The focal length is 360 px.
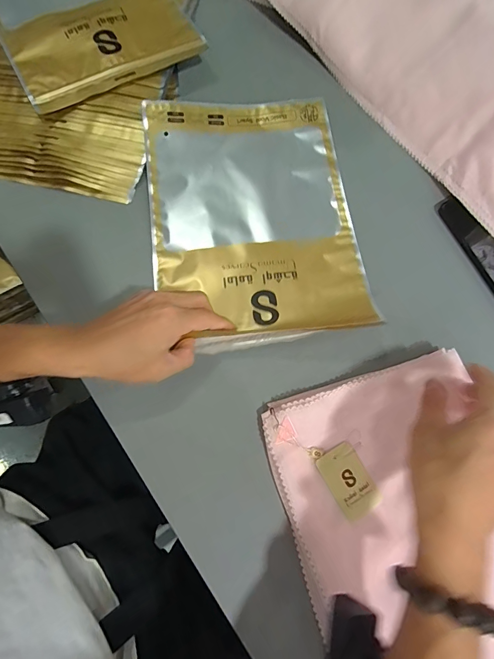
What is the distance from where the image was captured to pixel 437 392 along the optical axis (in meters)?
0.321

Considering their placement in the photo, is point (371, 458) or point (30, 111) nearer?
point (371, 458)

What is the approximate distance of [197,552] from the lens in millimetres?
347

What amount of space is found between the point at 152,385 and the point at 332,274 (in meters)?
0.240

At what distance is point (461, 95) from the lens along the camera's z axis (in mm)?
445

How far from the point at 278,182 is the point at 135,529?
0.452m

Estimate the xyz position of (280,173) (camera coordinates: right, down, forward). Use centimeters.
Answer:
(4.4, -20.5, 46.7)

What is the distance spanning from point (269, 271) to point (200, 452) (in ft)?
0.713

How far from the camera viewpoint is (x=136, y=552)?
15.49 inches

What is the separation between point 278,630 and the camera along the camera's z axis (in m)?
0.324

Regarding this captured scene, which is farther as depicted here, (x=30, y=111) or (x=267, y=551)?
(x=30, y=111)

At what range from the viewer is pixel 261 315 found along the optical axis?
41.0 centimetres

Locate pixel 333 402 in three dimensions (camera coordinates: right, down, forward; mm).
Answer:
(89, 75, 366)

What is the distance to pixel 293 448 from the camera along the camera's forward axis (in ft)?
1.162

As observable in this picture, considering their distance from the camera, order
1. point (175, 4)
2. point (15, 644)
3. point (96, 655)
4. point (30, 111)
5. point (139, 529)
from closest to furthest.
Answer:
1. point (15, 644)
2. point (96, 655)
3. point (139, 529)
4. point (30, 111)
5. point (175, 4)

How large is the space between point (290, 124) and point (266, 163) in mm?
72

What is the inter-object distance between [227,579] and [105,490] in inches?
7.02

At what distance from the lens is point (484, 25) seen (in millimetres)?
440

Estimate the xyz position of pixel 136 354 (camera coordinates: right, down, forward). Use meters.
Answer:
(-0.098, 0.022, 0.317)

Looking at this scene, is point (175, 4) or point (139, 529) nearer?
point (139, 529)

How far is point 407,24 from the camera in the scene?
1.530 feet

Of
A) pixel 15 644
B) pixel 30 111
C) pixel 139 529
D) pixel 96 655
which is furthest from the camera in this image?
pixel 30 111

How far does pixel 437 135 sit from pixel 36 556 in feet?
2.170
